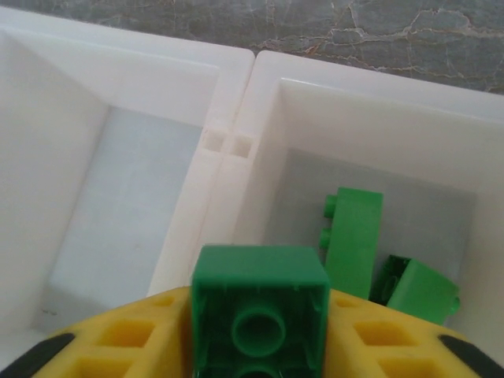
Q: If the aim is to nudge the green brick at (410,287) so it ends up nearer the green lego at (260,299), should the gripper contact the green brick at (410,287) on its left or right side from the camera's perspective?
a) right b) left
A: a) right
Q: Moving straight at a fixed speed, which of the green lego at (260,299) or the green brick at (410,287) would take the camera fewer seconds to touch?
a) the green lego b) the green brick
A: a) the green lego
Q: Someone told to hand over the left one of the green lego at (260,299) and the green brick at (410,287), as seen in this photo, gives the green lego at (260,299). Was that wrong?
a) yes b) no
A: b) no
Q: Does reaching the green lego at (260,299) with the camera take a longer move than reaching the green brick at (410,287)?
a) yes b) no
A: b) no
